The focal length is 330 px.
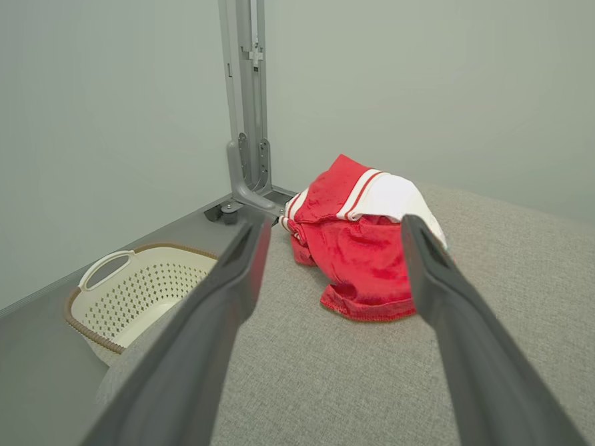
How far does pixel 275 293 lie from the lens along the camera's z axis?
1.039ft

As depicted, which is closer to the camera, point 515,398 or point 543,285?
point 515,398

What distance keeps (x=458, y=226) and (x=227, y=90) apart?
0.76 m

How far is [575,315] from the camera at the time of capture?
0.27 meters

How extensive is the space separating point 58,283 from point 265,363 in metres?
0.69

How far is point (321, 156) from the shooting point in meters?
0.98

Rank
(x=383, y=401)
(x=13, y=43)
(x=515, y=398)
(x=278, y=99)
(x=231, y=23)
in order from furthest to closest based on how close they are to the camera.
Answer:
(x=278, y=99) → (x=231, y=23) → (x=13, y=43) → (x=383, y=401) → (x=515, y=398)

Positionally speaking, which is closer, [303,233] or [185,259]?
[303,233]

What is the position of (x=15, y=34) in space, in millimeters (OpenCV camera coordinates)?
(-468, -313, 535)

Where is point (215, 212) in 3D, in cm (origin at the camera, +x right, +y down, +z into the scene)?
(-26.6, -3.8, 108.9)

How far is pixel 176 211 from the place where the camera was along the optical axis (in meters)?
0.93

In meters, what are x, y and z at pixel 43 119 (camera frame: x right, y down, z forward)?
(-0.469, -0.192, 0.614)

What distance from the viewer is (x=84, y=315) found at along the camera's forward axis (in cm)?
60.1

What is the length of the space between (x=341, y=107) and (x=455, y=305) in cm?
87.1

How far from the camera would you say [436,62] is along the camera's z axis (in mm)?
685

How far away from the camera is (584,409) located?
20.6cm

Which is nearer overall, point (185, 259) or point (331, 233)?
point (331, 233)

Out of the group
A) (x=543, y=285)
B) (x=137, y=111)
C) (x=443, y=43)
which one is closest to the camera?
(x=543, y=285)

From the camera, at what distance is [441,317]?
7.6 cm

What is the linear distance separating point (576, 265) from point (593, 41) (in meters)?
0.49

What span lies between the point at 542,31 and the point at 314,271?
25.63 inches

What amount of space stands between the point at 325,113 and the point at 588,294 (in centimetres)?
75.7

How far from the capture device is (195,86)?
83.5 cm
